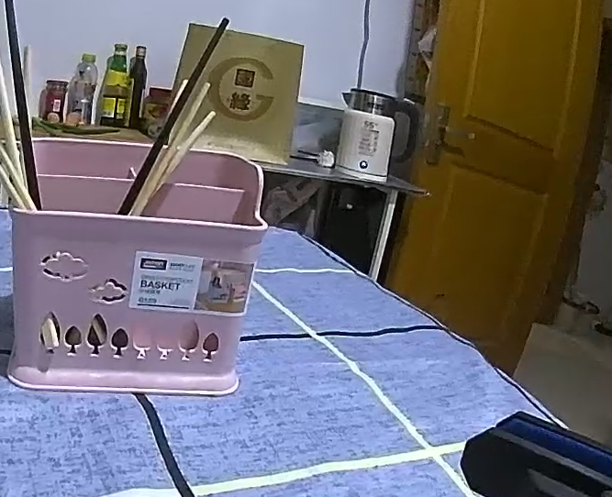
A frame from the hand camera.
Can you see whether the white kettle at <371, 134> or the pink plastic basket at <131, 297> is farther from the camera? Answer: The white kettle.
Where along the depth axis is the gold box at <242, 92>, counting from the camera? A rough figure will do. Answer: 1.3 m.
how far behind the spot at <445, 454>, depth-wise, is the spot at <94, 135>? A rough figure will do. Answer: 0.9 m.
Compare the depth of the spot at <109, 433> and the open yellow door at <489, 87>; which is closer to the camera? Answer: The spot at <109, 433>.
